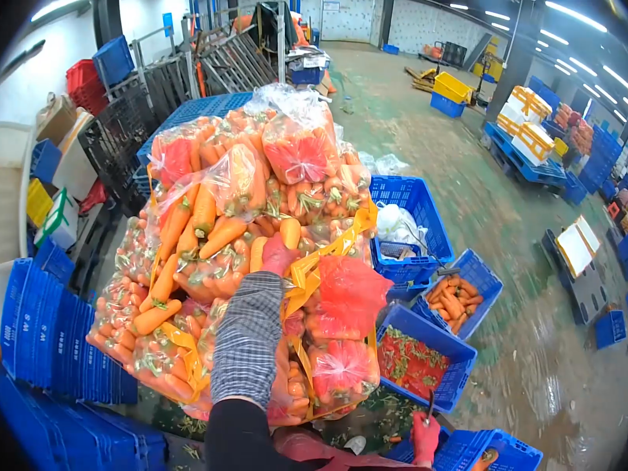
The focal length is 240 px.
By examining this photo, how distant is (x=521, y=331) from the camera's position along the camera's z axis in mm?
1340

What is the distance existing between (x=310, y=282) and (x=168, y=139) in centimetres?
75.0

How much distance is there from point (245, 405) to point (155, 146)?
958 millimetres

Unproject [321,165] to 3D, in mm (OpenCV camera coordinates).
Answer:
(23, -240, 802)

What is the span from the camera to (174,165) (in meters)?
0.805

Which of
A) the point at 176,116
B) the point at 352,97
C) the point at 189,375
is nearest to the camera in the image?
the point at 189,375

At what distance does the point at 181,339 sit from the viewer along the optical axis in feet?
1.818

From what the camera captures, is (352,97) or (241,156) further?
(352,97)

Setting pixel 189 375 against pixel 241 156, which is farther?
pixel 241 156

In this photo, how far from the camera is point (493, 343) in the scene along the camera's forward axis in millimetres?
1315

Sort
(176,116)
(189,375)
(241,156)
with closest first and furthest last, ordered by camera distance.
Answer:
1. (189,375)
2. (241,156)
3. (176,116)

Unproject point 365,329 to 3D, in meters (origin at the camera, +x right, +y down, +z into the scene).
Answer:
(0.160, 0.298, 0.708)

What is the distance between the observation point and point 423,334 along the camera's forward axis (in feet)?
4.102

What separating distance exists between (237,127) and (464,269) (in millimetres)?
1701

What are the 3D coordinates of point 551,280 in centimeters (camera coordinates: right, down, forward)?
(259.9, 48.4, 163.1)

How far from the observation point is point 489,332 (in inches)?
54.30

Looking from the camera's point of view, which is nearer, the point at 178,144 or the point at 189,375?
the point at 189,375

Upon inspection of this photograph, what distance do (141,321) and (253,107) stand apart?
34.70 inches

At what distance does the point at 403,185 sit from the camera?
4.604ft

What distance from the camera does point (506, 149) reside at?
2.484m

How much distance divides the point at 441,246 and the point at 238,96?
2256 mm

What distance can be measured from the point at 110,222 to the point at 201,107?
5.751ft

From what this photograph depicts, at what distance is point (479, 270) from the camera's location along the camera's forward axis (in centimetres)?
139.5
